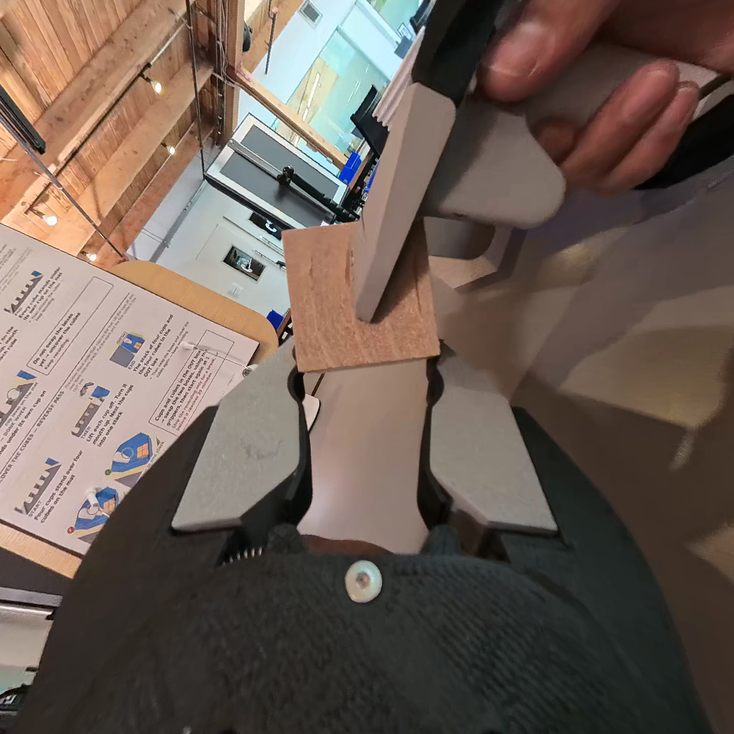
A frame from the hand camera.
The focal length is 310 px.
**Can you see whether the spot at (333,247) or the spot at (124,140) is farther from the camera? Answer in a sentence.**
The spot at (124,140) is the farther one.

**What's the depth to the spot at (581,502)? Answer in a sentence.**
I'd estimate 6.6 centimeters.

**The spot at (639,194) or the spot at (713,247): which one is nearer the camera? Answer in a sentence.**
I'd say the spot at (713,247).

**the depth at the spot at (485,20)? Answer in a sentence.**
It's 7.9 centimeters away.

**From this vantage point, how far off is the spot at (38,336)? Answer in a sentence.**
I'd say 36.2 centimeters.

